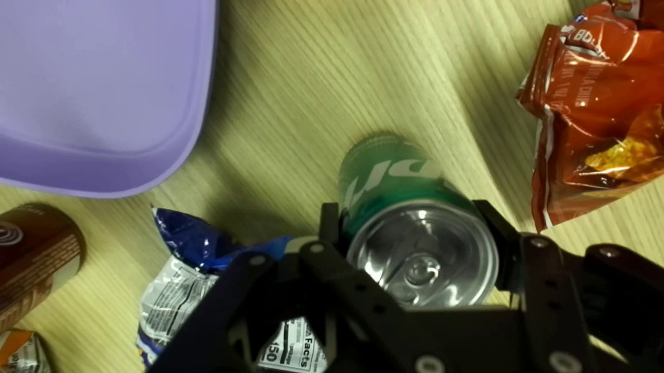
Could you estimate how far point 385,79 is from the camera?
21.0cm

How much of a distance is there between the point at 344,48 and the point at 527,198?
0.14 meters

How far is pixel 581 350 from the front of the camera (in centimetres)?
7.4

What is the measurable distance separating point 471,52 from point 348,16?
0.225 ft

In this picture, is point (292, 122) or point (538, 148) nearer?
point (538, 148)

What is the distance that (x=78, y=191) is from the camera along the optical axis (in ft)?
0.68

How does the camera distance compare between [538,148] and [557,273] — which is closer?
[557,273]

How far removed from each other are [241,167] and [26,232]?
12.4 cm

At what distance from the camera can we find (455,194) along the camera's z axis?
0.14m

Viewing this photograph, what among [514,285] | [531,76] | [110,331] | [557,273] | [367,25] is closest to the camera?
[557,273]

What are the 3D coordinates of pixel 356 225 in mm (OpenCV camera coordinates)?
(8, 14, 139)

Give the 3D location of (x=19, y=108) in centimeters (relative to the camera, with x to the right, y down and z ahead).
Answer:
(-18.2, -4.6, 22.1)

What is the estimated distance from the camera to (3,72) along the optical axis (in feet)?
0.71

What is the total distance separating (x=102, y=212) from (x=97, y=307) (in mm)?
74

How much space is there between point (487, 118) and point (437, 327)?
155 mm

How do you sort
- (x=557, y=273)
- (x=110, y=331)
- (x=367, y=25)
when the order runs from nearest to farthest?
1. (x=557, y=273)
2. (x=367, y=25)
3. (x=110, y=331)

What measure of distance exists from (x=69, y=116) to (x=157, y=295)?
118 mm

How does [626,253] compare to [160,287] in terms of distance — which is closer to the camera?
[626,253]

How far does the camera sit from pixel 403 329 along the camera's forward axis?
3.15 inches

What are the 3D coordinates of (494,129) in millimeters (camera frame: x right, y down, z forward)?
(91, -33, 216)

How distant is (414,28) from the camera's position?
20.1 cm

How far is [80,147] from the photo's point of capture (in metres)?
0.22

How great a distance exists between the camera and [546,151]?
0.18m
